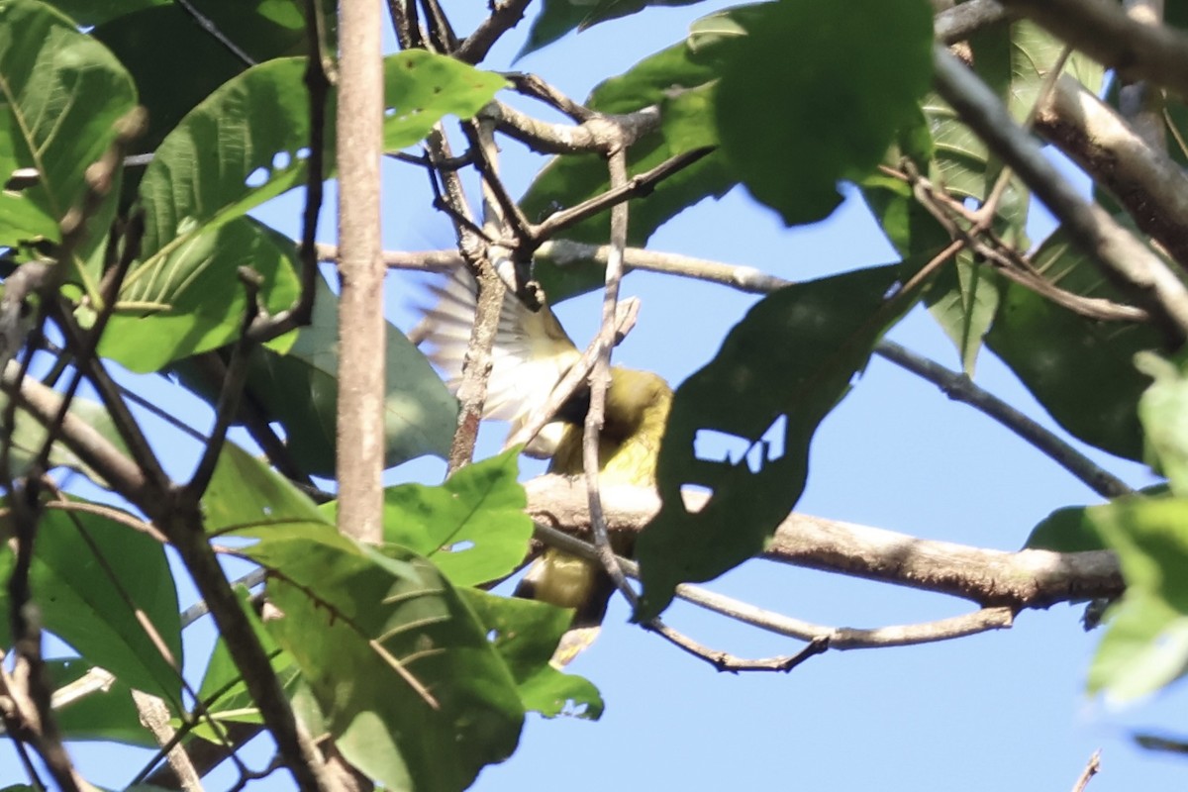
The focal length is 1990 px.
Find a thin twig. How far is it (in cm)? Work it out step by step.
Location: (604, 375)
Opposite edges: (614, 150), (632, 607)
Apparent size = √((632 − 614)² + (607 − 150)²) = 457 px
Physical size ≈ 18.2 cm
Distance from the camera = focal length × physical size / apparent size = 1990 × 18.2 / 457 = 79.3 cm
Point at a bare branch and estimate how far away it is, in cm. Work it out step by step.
Location: (867, 552)
Opposite edges: (530, 500), (1119, 590)
Apparent size = √((1119 − 530)² + (590 − 500)²) = 596 px
Physical size ≈ 24.4 cm
Distance from the camera = focal length × physical size / apparent size = 1990 × 24.4 / 596 = 81.5 cm
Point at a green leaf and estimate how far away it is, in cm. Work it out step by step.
Location: (237, 183)
Opposite edges: (101, 350), (422, 51)
Apparent size = √((422 − 101)² + (350 − 51)²) = 439 px
Physical size ≈ 12.6 cm
Distance from the camera = focal length × physical size / apparent size = 1990 × 12.6 / 439 = 57.1 cm
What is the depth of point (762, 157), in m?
0.513
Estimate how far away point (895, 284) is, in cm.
59.5
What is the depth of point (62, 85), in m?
0.557
